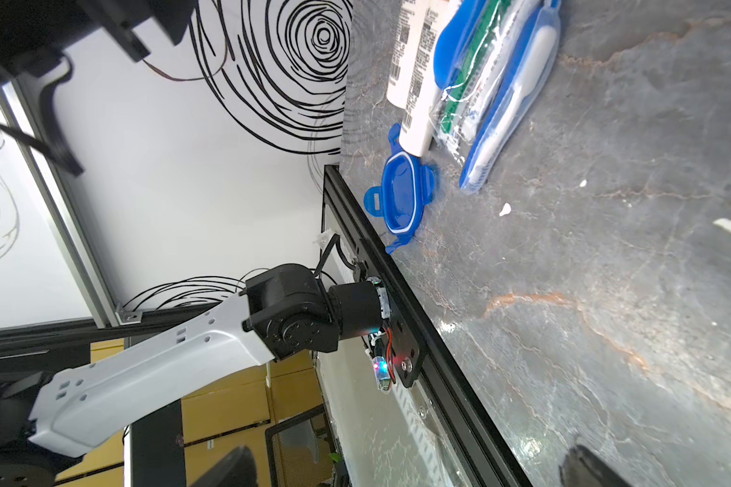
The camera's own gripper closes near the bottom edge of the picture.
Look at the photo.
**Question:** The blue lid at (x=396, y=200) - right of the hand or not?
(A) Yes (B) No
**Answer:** (B)

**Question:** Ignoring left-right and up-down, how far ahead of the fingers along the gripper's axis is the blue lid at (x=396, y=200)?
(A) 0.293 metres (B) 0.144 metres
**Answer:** (A)

